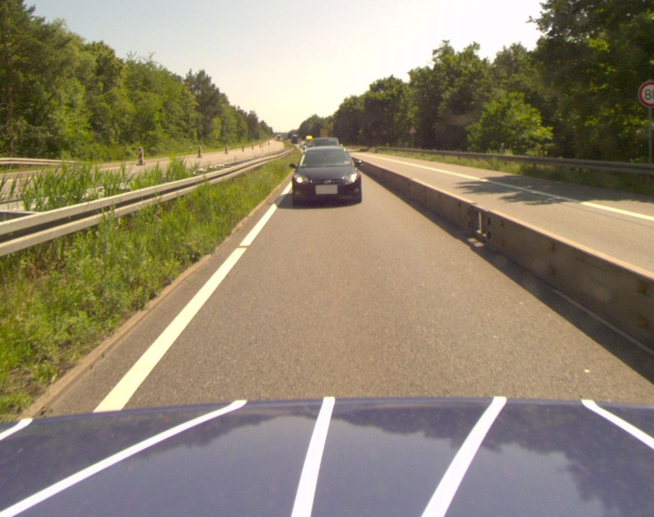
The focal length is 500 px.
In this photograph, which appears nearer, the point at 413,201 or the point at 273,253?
the point at 273,253

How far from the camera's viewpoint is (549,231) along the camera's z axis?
8844mm

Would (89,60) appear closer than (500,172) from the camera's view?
No

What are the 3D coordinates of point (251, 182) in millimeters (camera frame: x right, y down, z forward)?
(-2425, -2475, 16079)

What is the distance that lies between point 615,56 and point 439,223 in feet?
35.4

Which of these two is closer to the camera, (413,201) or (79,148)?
(413,201)

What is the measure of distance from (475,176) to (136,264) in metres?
18.0

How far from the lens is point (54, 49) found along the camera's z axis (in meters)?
32.0

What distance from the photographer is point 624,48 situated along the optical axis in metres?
13.8

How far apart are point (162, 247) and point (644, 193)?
41.6ft

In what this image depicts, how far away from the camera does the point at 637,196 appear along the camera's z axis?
13.4 m

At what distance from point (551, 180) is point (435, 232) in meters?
11.8

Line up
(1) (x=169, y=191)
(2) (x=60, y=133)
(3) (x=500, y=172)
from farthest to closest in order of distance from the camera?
(2) (x=60, y=133) > (3) (x=500, y=172) > (1) (x=169, y=191)

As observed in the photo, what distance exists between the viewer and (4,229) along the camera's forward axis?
5.03m

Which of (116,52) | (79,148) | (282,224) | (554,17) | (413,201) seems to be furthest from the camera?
(116,52)

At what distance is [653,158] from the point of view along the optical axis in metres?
18.4

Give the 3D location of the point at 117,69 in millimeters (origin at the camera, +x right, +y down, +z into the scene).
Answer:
(-26810, -23946, 61079)

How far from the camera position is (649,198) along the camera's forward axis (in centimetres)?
1287

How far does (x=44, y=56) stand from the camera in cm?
3154

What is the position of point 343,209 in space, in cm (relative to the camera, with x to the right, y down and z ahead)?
(41, -124, 1246)

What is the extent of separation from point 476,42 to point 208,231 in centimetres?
6921

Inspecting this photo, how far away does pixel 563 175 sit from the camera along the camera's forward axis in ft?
58.5

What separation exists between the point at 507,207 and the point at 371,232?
13.9 ft
